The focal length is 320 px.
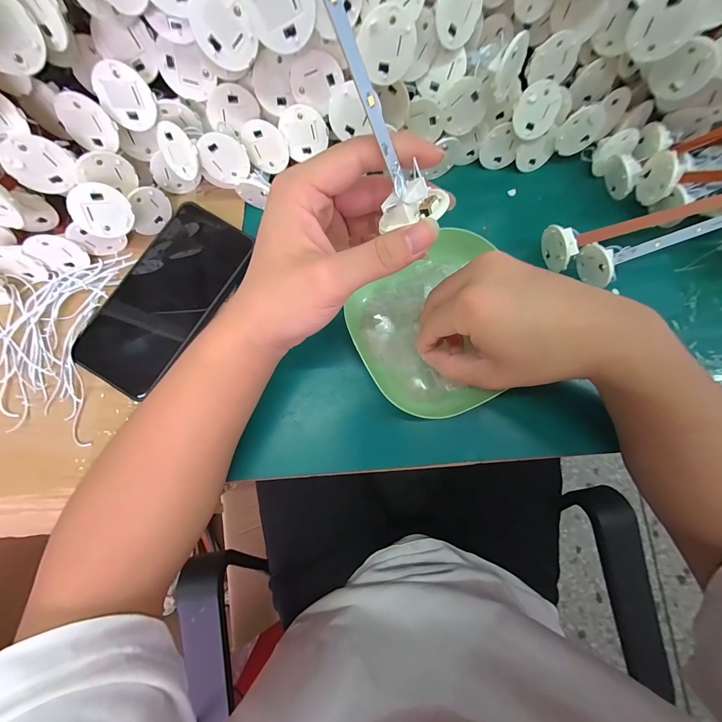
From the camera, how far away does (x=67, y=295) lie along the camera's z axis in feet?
0.884

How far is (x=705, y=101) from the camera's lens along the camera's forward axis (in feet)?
0.928

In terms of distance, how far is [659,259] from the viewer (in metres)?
0.293

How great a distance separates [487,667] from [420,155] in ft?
1.257

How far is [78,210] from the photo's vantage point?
234 millimetres

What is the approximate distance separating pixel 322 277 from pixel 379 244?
3.2 centimetres

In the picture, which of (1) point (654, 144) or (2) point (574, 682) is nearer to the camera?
(2) point (574, 682)

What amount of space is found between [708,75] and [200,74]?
37.1 centimetres

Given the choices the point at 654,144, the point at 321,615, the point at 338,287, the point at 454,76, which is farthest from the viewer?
the point at 321,615

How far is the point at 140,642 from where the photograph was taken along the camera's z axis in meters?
0.194

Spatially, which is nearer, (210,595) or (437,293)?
(437,293)

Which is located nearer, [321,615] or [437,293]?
[437,293]

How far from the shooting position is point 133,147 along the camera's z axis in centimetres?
25.9

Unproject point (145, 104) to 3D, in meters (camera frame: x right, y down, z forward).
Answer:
(-0.156, -0.186, 0.231)

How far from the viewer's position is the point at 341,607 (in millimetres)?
363

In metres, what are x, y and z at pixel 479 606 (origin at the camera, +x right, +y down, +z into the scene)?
(0.120, 0.250, 0.324)

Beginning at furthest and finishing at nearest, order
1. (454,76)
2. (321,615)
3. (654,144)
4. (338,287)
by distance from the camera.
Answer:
(321,615)
(654,144)
(454,76)
(338,287)

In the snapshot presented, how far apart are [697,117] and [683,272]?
0.139m

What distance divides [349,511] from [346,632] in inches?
5.23

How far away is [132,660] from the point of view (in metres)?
0.184

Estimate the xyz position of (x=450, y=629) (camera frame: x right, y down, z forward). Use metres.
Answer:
(0.087, 0.262, 0.311)

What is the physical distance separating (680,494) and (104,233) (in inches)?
18.22

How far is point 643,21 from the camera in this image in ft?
0.713
